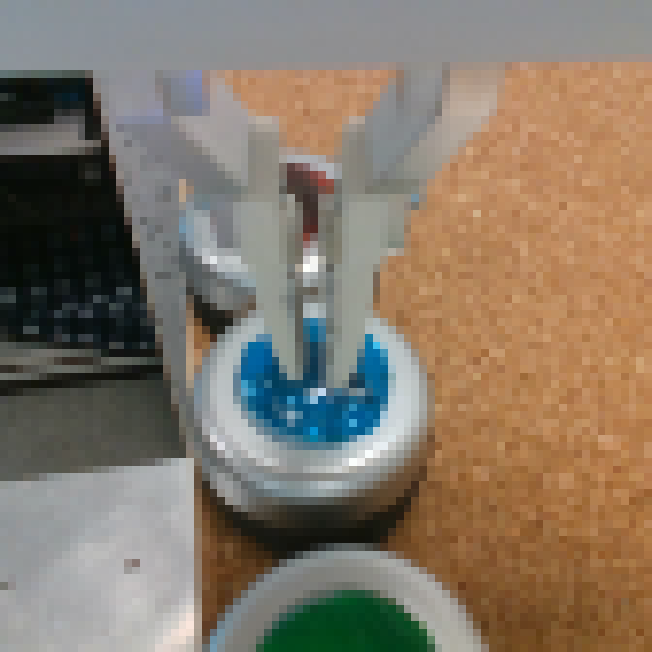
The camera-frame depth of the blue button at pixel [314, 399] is 22 centimetres.
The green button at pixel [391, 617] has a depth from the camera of 19 centimetres.
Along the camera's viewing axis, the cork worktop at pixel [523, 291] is 30 centimetres out.
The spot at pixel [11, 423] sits 192 centimetres from the camera.
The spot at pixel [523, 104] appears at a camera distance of 38 centimetres.
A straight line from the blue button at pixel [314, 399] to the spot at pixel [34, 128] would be 164 centimetres long.
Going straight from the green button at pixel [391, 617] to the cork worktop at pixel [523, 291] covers 15 centimetres.
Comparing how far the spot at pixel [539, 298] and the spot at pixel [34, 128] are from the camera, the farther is the spot at pixel [34, 128].
